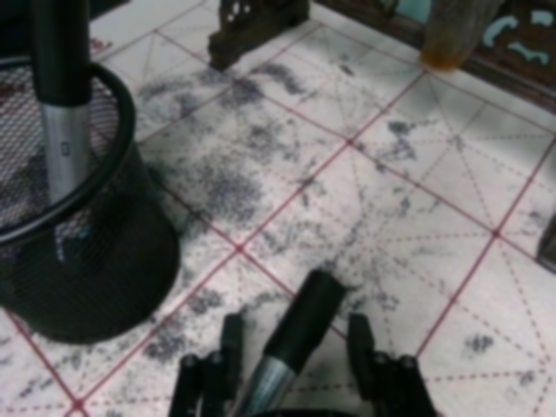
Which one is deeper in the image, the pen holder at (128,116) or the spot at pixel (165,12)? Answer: The spot at pixel (165,12).
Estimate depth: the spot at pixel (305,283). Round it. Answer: Approx. 18 centimeters.
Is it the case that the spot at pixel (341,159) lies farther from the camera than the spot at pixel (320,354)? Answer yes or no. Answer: Yes.
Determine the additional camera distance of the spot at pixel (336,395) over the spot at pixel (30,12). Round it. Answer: Approx. 5 centimeters.
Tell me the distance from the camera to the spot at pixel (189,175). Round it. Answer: Approx. 24 centimeters.
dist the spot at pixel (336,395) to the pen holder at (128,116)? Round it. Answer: Approx. 14 centimeters.
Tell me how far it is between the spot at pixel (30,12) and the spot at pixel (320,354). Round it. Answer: Approx. 17 centimeters.
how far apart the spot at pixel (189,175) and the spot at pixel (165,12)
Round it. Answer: Approx. 19 centimeters.
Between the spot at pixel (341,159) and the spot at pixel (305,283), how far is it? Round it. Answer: Approx. 9 centimeters.
